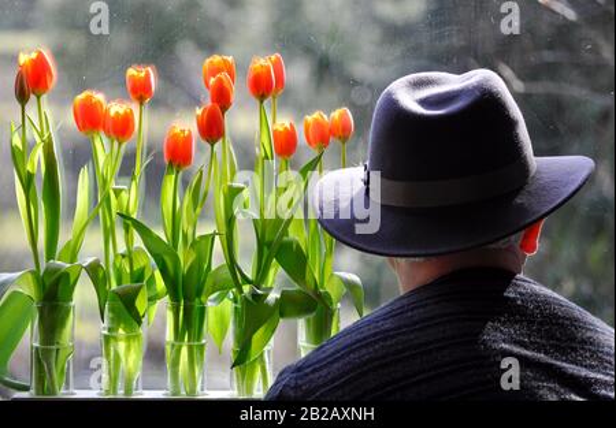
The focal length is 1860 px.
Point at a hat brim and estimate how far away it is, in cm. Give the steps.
Location: (444, 219)
Edges: (323, 227), (583, 183)
Span in pixels = sqrt((583 - 323)^2 + (227 - 183)^2) = 264 px
Actual span ≈ 29.7 cm
Depth = focal length * actual span / span in pixels = 1860 * 29.7 / 264 = 209.2 cm
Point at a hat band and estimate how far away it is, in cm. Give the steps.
Location: (451, 186)
Edges: (370, 196), (534, 172)
Span in pixels = sqrt((534 - 370)^2 + (196 - 172)^2) = 166 px
Actual span ≈ 18.8 cm
Depth = focal length * actual span / span in pixels = 1860 * 18.8 / 166 = 210.7 cm
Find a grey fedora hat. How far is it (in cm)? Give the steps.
Location: (444, 171)
Edges: (315, 204), (592, 160)
Span in pixels = sqrt((592 - 315)^2 + (204 - 160)^2) = 280 px
Actual span ≈ 31.8 cm
Depth = focal length * actual span / span in pixels = 1860 * 31.8 / 280 = 211.2 cm
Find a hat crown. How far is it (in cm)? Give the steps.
Location: (446, 127)
Edges: (370, 136), (523, 121)
Span in pixels = sqrt((523 - 370)^2 + (136 - 121)^2) = 154 px
Actual span ≈ 17.5 cm
Depth = focal length * actual span / span in pixels = 1860 * 17.5 / 154 = 211.4 cm
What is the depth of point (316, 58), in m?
2.376
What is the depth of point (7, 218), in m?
2.379
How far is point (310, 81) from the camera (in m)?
2.378
